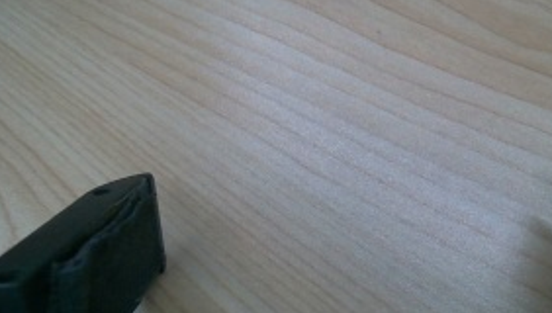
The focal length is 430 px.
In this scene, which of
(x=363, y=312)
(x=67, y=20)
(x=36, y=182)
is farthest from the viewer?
(x=67, y=20)

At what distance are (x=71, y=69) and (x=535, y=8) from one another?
0.463 ft

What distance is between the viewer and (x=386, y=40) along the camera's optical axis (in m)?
0.124

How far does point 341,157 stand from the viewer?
0.109 metres

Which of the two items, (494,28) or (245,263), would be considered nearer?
(245,263)

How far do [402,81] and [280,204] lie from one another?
0.049 metres

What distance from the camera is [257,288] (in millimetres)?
97

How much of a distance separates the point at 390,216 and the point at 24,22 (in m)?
0.124

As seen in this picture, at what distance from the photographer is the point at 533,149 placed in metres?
0.104

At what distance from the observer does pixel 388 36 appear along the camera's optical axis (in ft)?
0.410

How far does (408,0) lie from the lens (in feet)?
0.429

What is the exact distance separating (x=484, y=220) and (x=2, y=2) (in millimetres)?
157

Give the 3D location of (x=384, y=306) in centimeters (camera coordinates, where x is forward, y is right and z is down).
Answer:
(9.2, 2.4, 3.3)

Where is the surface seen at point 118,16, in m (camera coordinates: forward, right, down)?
(0.138, -0.048, -0.043)

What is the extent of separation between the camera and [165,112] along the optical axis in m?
0.120

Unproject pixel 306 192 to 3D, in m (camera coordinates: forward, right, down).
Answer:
(0.105, 0.008, 0.009)

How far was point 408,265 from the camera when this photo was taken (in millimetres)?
95

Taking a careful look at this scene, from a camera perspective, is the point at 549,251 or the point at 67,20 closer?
the point at 549,251

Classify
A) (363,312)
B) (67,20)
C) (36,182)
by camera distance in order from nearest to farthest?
(363,312), (36,182), (67,20)

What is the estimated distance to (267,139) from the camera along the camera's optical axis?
11.3cm

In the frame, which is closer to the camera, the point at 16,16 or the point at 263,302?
the point at 263,302

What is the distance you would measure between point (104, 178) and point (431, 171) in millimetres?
82

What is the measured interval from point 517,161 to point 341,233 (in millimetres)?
50
